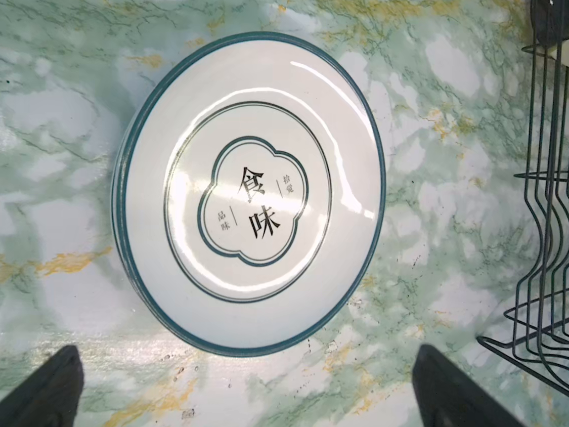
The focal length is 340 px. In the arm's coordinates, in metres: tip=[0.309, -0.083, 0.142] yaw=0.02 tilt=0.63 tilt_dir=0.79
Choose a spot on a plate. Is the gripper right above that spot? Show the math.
Plate: pixel (249, 173)
Spot straight below the gripper: (157, 266)
Error right in the image ≈ 0.058 m
Error up in the image ≈ 0.045 m
Image right, in the arm's axes = (cos(yaw), sin(yaw)) = (cos(0.02), sin(0.02)) = (1.000, 0.020)
Image up, in the arm's axes = (-sin(yaw), cos(yaw)) = (-0.020, 1.000)
Move = error right · image right + error up · image up = 0.058 · (1.000, 0.020) + 0.045 · (-0.020, 1.000) = (0.057, 0.046) m
Target = tip + move = (0.309, -0.083) + (0.057, 0.046) = (0.366, -0.037) m
Length of the move = √(0.057² + 0.046²) = 0.073 m
Lined up (within 0.02 m)? 0.073 ≥ 0.02, so no
